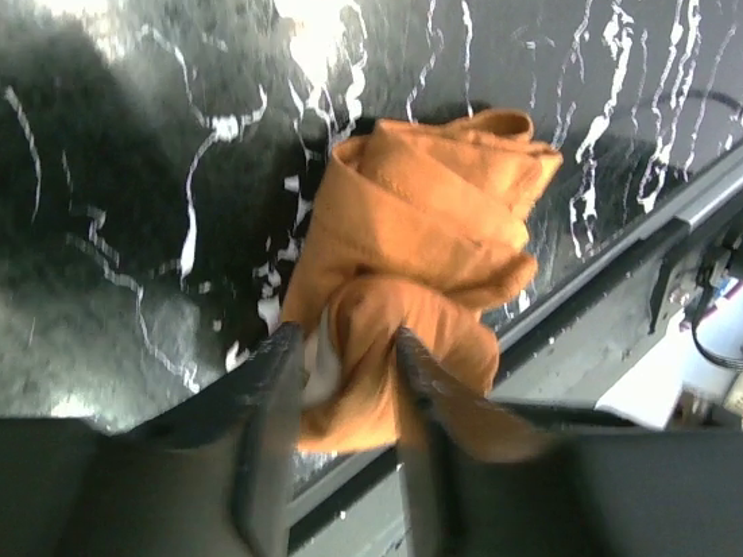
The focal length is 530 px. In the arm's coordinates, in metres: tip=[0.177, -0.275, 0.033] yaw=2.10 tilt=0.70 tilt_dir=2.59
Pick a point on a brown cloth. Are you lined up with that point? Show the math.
Brown cloth: at (417, 236)
Going straight down, the gripper lands at: (348, 330)
Gap right in the image ~ 0.025 m
Gap up in the image ~ 0.021 m
Image right, in the arm's axes = (cos(yaw), sin(yaw)) = (cos(2.10), sin(2.10)) = (-0.505, 0.863)
Image up, in the arm's axes = (-sin(yaw), cos(yaw)) = (-0.863, -0.505)
Move = gap right * image right + gap up * image up = 0.025 * (-0.505, 0.863) + 0.021 * (-0.863, -0.505) = (-0.031, 0.011) m
Target = tip + move = (0.177, -0.275) + (-0.031, 0.011) = (0.146, -0.264) m
Distance to move = sqrt((-0.031)**2 + 0.011**2) = 0.033 m
Lined up (within 0.02 m)? 0.033 >= 0.02, so no
